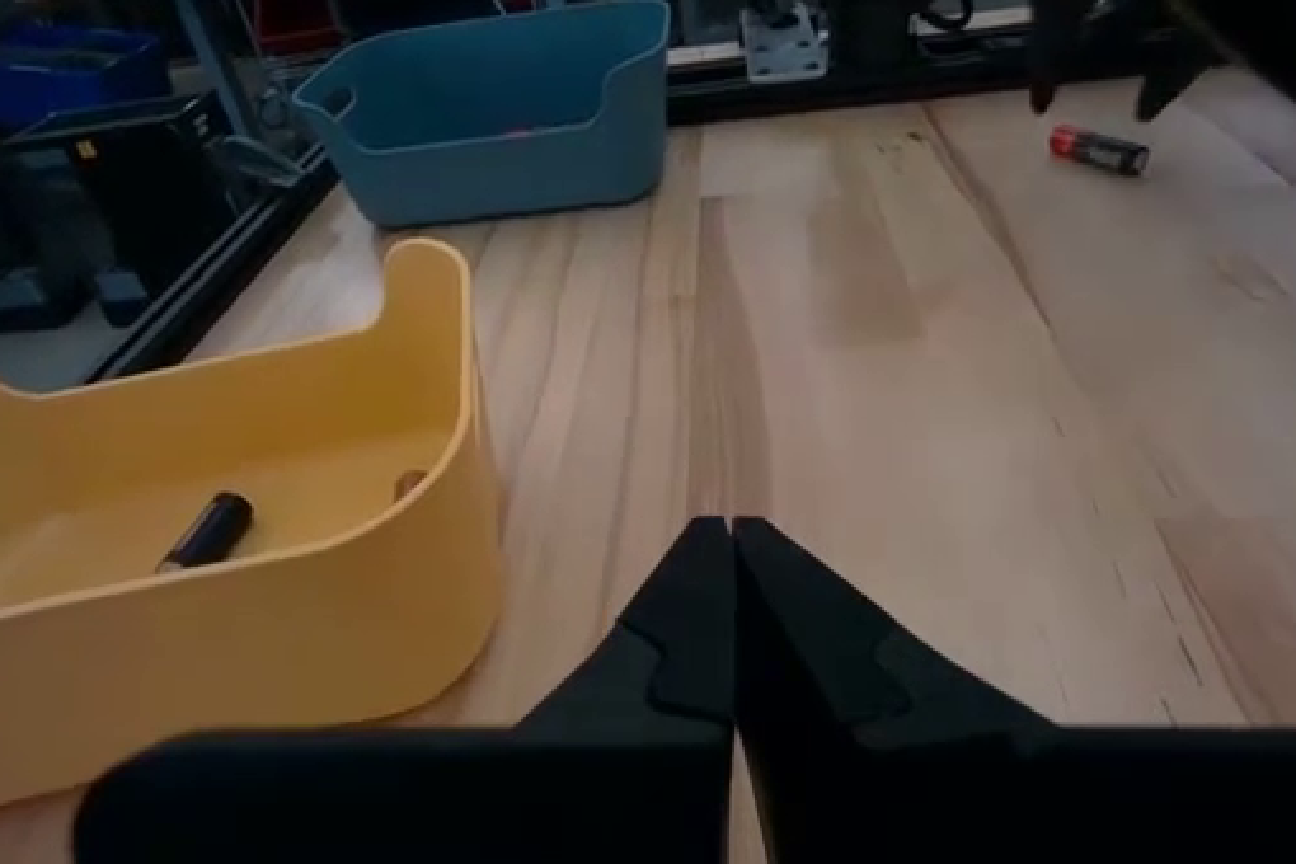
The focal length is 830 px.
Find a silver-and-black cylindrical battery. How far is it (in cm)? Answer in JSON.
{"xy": [222, 524], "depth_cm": 27.5}
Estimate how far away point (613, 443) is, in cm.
30.3
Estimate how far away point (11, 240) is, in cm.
221.8
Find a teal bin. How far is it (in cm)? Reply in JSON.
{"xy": [481, 118], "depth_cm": 54.6}
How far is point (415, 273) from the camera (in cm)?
27.1
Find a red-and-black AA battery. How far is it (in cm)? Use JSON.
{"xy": [1119, 156], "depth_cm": 41.3}
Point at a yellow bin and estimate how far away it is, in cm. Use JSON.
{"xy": [29, 656], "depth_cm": 17.6}
